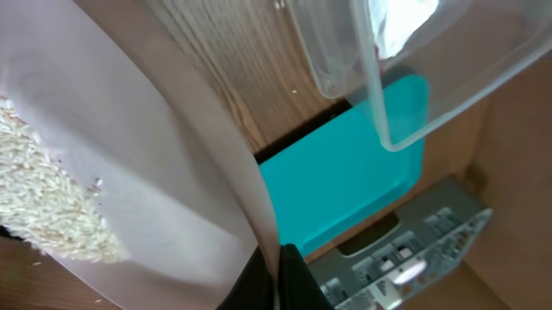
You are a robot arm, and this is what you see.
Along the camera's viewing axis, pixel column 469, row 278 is 100.9 centimetres out.
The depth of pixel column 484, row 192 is 66.1 centimetres.
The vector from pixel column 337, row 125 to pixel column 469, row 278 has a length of 103.4 centimetres.
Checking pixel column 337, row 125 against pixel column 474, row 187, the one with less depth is pixel column 337, row 125.
